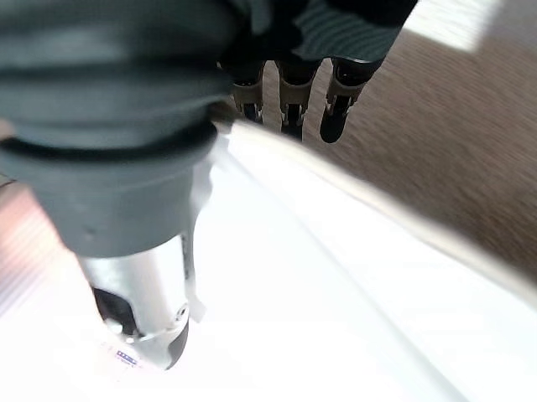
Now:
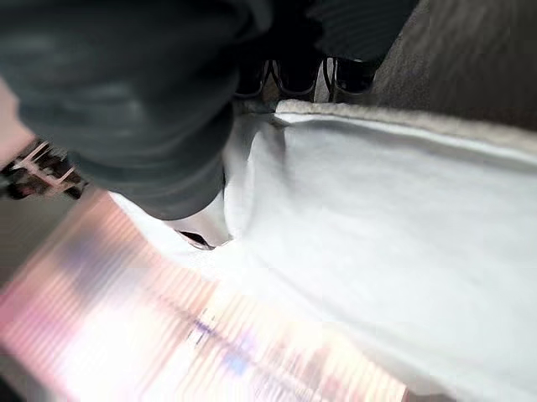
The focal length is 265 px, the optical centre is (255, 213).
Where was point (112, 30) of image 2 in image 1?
on the gripper
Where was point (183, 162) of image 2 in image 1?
moved
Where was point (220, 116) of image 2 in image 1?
on the gripper
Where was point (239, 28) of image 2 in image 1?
on the gripper
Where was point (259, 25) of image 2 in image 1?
on the gripper
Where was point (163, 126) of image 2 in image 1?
on the gripper
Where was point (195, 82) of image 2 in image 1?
on the gripper
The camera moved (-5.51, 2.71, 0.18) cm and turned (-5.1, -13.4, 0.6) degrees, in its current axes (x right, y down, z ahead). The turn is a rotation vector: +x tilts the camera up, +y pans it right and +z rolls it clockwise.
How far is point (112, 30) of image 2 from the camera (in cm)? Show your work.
Same point in image 1: it moves with the camera, so can't triangulate
Estimated depth ≈ 5.0 cm
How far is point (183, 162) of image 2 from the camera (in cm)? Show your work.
Same point in image 1: it moved, so can't triangulate
Estimated depth ≈ 8.3 cm
